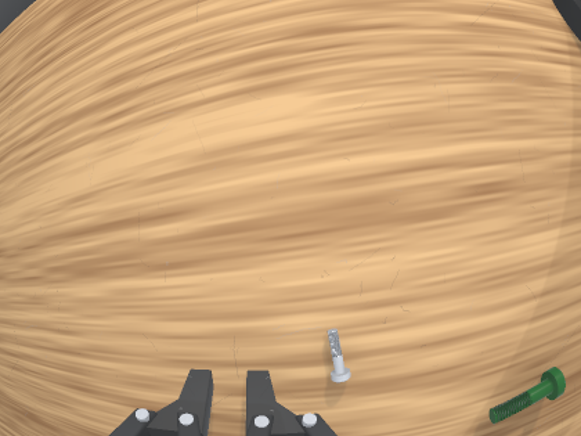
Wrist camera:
Q1. Say how far the bolt at (338,360) is from the point at (22,345). Measure in metres.
A1. 0.206m.

Q2. How far from the point at (226,265) is the point at (524,32) (metres)?
A2. 0.195m.

Q3. At what distance from the camera does the bolt at (338,360) appear (metres)?
A3. 0.101m.

Q4. What's the straight distance from the point at (241,101) over to the point at (497,215) (metres)?
A4. 0.117m.

Q5. How far do you reckon the point at (551,96) is from the point at (273,65) (metres)?
A5. 0.140m.

